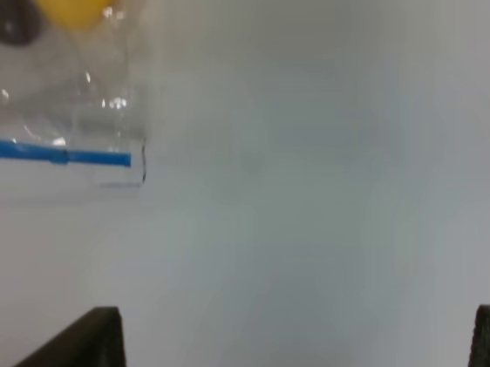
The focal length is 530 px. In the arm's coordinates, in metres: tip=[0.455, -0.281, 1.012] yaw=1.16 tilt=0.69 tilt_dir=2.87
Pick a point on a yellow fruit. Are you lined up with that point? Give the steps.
Yellow fruit: pixel (66, 12)
Spot straight below the gripper: (315, 356)
Gap right in the picture ≈ -0.190 m
Gap up in the picture ≈ 0.263 m
Picture right, in the arm's axes = (cos(yaw), sin(yaw)) = (cos(1.16), sin(1.16)) = (0.399, 0.917)
Picture up, in the arm's axes = (-sin(yaw), cos(yaw)) = (-0.917, 0.399)
Move = gap right × picture right + gap up × picture up = -0.190 × (0.399, 0.917) + 0.263 × (-0.917, 0.399) = (-0.317, -0.069) m
Target = tip + move = (0.455, -0.281) + (-0.317, -0.069) = (0.138, -0.350) m
Length of the move = √((-0.317)² + (-0.069)²) = 0.324 m
Lined up (within 0.02 m)? 0.324 ≥ 0.02, so no
